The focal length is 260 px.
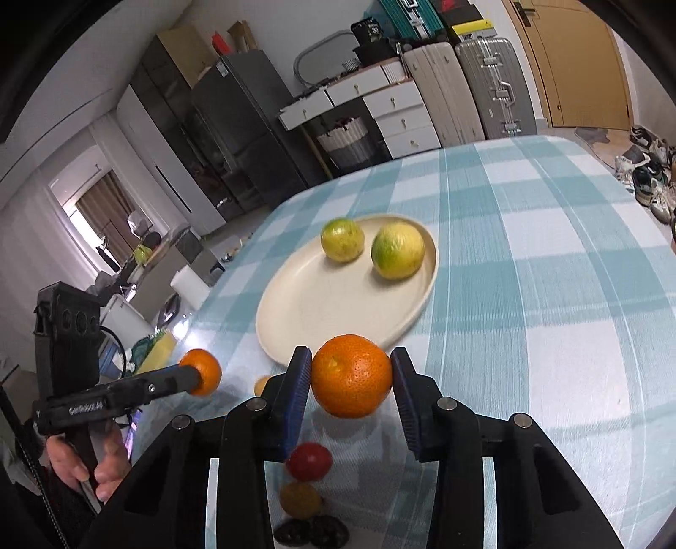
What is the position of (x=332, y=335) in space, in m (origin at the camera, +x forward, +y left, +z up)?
(0.241, 0.016, -0.040)

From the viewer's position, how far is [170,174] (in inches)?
101.49

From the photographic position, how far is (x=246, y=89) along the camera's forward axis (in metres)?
1.704

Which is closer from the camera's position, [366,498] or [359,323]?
[366,498]

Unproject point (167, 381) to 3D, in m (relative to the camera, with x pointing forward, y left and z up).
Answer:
(0.151, 0.137, -0.067)

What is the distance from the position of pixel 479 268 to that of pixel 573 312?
0.098 metres

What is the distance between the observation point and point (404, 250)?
0.223 m

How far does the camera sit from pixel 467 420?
6.7 centimetres

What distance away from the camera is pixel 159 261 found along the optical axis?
1.066 metres

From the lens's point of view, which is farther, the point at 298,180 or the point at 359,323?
the point at 298,180

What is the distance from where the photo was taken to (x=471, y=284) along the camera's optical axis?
0.211 metres

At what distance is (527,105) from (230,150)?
2.838 m

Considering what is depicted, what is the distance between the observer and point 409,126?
1.692 metres

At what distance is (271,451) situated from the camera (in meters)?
0.064

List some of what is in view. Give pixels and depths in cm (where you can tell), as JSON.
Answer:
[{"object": "plate", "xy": [309, 313], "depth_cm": 28.0}, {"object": "small brown fruit", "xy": [262, 385]}, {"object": "yellowish fruit", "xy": [301, 501], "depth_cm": 12.4}, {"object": "red tomato", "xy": [309, 461], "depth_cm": 14.3}]

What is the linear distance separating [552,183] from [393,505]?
389 millimetres

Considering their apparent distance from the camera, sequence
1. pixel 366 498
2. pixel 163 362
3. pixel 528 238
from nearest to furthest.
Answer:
1. pixel 366 498
2. pixel 528 238
3. pixel 163 362

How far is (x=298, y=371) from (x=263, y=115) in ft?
8.472
